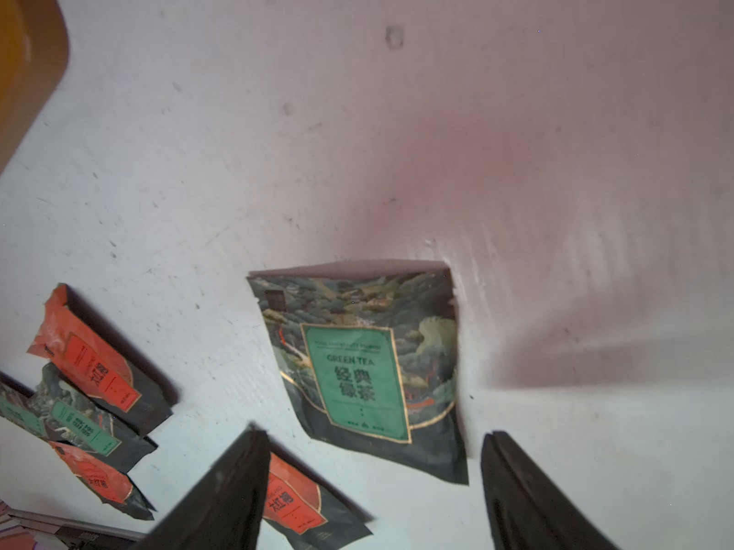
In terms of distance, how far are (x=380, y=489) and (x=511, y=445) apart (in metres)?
0.105

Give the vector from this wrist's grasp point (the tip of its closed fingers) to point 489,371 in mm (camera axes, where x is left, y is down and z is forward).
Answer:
(-38, -19, 11)

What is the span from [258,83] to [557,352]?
0.116 m

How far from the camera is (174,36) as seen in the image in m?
0.090

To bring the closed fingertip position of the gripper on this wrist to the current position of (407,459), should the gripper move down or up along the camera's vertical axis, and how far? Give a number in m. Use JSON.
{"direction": "down", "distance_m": 0.024}

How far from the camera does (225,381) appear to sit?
0.161 m

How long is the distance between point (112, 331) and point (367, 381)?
15.0 centimetres

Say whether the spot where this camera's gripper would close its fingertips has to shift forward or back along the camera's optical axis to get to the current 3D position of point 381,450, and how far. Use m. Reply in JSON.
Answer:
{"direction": "forward", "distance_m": 0.041}

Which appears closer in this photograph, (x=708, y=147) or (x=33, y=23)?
(x=708, y=147)

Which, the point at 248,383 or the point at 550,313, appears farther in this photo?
the point at 248,383

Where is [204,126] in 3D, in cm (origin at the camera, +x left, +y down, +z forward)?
(5.1, -4.3, 9.9)

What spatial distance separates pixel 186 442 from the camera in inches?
8.29

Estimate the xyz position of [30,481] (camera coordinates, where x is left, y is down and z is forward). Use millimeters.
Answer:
(420, 242, 405)

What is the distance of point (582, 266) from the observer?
8.1 cm

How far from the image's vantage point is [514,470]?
0.241ft

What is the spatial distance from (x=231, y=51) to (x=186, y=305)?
0.100 meters

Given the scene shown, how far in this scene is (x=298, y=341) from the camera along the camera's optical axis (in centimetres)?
12.6

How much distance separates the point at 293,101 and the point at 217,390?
14.4 centimetres

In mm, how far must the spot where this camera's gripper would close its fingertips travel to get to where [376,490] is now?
87

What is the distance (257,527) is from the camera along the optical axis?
87 mm

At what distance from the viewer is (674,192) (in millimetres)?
67

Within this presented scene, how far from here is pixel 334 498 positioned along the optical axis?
0.577 ft

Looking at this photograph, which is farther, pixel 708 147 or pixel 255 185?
pixel 255 185

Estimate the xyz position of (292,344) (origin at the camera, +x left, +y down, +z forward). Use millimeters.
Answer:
(30, 27, 129)

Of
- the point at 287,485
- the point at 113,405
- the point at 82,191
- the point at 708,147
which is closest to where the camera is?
the point at 708,147

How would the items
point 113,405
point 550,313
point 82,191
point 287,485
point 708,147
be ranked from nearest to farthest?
point 708,147
point 550,313
point 82,191
point 287,485
point 113,405

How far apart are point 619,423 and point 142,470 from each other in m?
0.332
